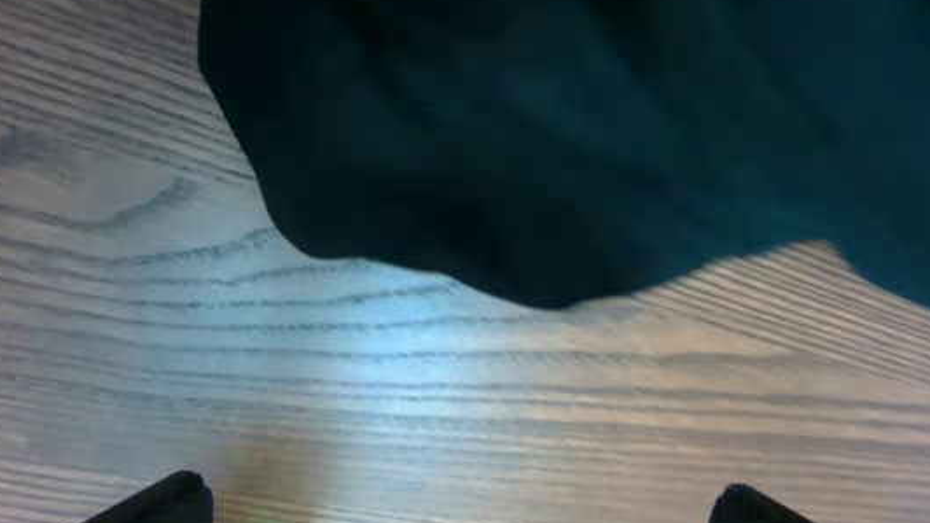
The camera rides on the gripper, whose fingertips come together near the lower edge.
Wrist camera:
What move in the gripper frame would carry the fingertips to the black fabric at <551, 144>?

2.4cm to the right; 4.3cm up; 9.0cm forward.

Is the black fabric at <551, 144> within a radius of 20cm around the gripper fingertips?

Yes.

